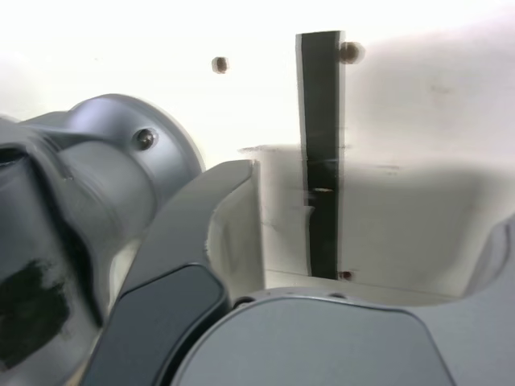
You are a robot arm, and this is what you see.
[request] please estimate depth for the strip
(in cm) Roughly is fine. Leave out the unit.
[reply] 17
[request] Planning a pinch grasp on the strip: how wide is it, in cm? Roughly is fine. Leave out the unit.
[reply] 2
